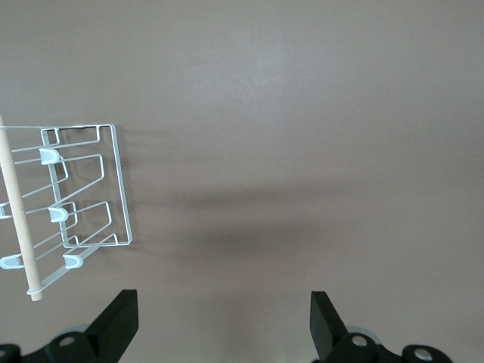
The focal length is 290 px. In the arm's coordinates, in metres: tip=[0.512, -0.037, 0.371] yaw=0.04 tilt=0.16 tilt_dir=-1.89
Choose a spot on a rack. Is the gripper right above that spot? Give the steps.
Rack: pixel (18, 215)
Where the gripper would land: (250, 169)
Gap right in the picture: about -0.300 m
Gap up in the picture: about -0.025 m
Picture right, in the arm's axes = (cos(yaw), sin(yaw)) = (cos(0.04), sin(0.04)) = (0.999, 0.040)
Picture up, in the arm's axes = (-sin(yaw), cos(yaw)) = (-0.040, 0.999)
Move = gap right * picture right + gap up * picture up = -0.300 * (0.999, 0.040) + (-0.025) * (-0.040, 0.999) = (-0.299, -0.037) m
Target = tip + move = (0.512, -0.037) + (-0.299, -0.037) = (0.213, -0.074) m
Distance to move = sqrt((-0.299)^2 + (-0.037)^2) = 0.301 m
Lined up (within 0.02 m)? 0.301 >= 0.02, so no
